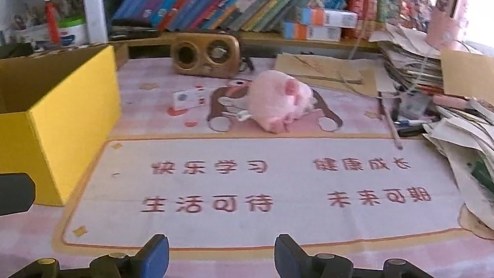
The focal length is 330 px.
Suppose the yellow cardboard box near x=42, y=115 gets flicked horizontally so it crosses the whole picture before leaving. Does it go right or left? right
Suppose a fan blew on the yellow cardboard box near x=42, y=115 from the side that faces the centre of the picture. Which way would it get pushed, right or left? left
